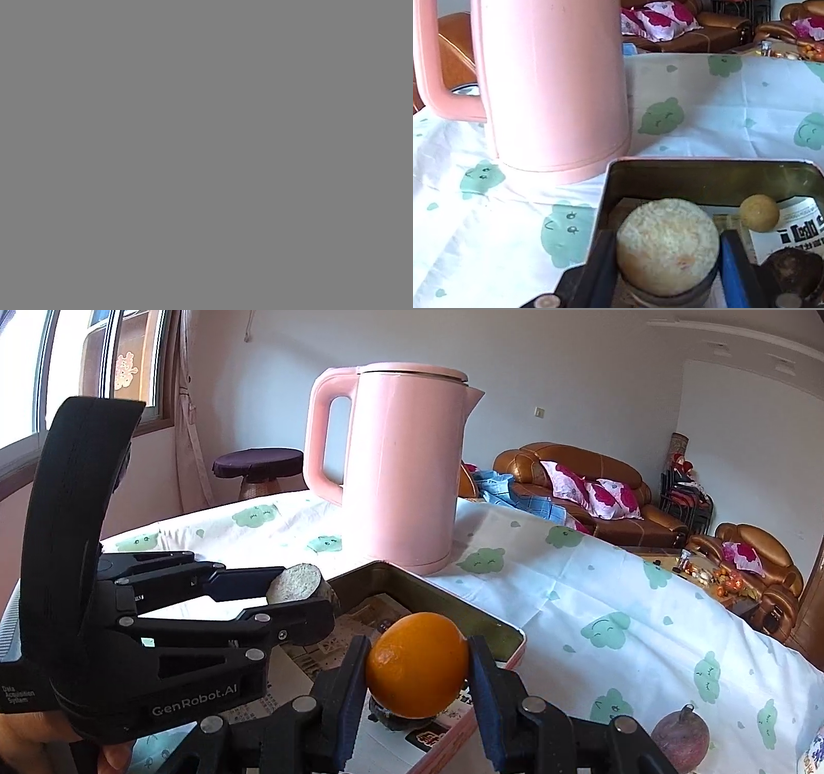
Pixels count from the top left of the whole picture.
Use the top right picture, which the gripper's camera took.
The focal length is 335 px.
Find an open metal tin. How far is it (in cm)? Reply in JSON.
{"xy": [711, 171], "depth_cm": 23.3}
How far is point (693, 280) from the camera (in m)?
0.10
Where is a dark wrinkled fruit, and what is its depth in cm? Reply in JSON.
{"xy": [795, 273], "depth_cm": 16.1}
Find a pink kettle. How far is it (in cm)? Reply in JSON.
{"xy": [547, 33], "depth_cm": 22.2}
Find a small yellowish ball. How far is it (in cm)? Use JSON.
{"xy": [760, 213], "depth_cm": 21.8}
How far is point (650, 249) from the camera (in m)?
0.11
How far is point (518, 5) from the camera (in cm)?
20.7
